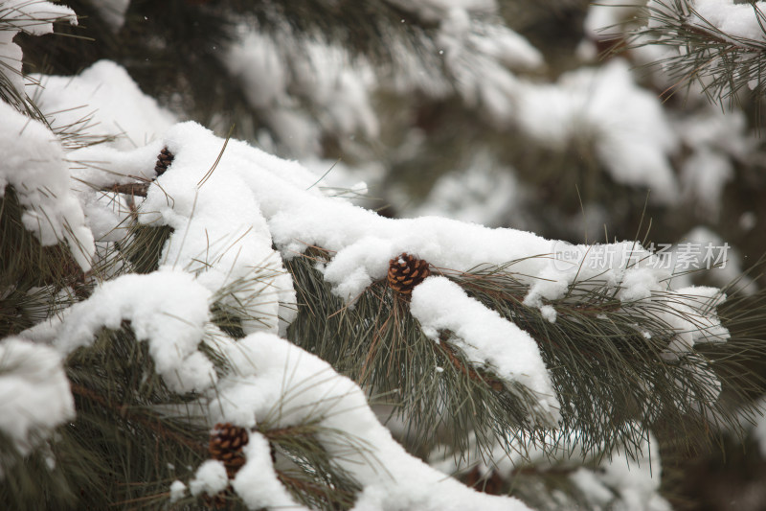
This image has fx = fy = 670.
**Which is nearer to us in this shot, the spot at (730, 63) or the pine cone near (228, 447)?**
the pine cone near (228, 447)

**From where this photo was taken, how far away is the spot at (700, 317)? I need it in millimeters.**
~881 millimeters

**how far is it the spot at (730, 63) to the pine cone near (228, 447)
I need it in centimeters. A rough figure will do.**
~89 centimeters

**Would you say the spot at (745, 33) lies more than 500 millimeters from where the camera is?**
yes

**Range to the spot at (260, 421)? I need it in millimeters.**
~708 millimeters

